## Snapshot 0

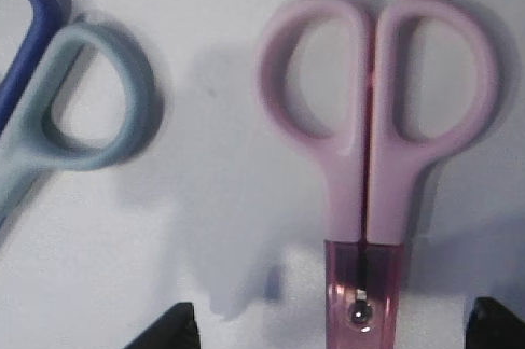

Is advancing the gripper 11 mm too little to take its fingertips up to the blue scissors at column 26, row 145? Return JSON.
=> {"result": true}
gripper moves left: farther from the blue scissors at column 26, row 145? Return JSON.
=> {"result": false}
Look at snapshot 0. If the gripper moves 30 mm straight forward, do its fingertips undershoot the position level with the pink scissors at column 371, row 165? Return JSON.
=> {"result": false}
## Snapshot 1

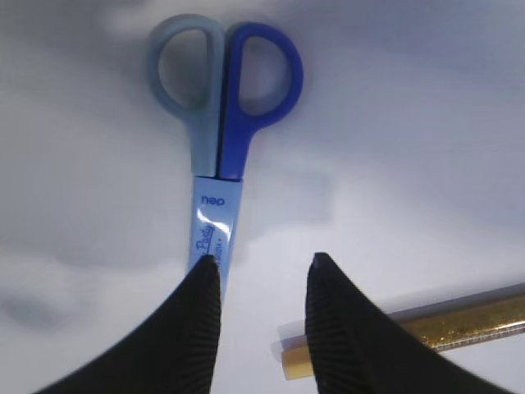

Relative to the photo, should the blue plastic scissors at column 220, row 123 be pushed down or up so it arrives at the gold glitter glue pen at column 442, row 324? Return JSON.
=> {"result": "down"}
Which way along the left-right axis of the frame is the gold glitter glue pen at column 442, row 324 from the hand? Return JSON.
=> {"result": "right"}
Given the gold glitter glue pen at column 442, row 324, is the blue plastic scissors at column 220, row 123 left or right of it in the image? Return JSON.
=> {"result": "left"}
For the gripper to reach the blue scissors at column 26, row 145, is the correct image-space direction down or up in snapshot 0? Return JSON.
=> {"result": "up"}
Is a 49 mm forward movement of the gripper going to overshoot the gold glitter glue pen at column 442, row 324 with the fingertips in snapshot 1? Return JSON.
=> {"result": true}
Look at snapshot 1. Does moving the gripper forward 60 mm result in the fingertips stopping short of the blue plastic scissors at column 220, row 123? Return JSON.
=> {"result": false}
